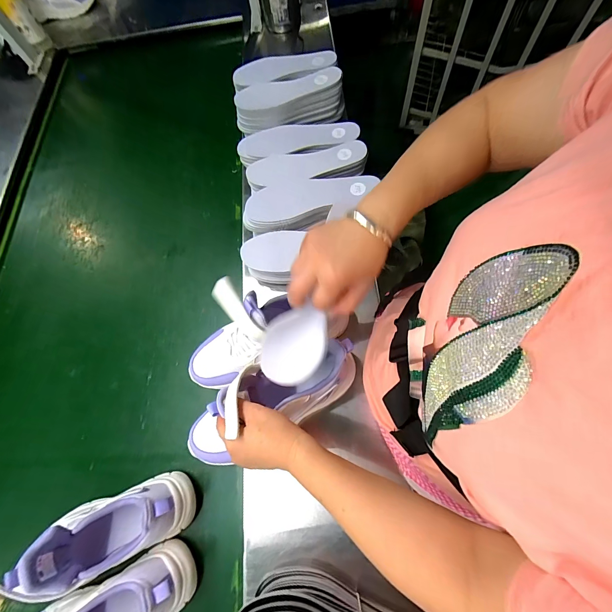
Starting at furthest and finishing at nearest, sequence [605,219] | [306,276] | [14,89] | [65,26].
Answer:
[65,26], [14,89], [306,276], [605,219]

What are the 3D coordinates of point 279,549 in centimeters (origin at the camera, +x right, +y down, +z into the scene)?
(-3.7, 33.8, 43.0)

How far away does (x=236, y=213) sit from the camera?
2.177ft

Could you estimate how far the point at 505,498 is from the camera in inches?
6.88

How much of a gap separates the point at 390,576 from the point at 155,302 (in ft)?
1.847

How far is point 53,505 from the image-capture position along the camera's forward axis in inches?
18.97

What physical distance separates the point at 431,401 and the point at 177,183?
2.310 feet

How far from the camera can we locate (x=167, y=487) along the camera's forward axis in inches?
17.45

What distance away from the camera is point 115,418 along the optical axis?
52.8 cm

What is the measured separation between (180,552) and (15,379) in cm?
44.8

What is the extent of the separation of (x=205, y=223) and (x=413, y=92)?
4.645 ft

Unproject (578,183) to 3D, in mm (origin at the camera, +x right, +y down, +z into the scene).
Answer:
(156, -70, 178)

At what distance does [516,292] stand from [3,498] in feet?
2.463

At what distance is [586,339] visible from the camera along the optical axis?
154 mm

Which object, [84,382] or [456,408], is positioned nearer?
[456,408]

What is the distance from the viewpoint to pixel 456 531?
0.254 meters

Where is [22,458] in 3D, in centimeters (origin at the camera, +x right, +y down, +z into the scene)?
(-47.1, 25.3, 51.4)

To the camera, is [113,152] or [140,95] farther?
[140,95]

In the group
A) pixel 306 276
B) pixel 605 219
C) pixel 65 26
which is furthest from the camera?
pixel 65 26

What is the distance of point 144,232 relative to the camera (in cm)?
66.3

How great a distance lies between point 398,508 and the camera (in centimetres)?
27.1

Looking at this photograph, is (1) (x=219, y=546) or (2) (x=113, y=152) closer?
(1) (x=219, y=546)

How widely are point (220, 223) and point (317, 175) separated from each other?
234 mm
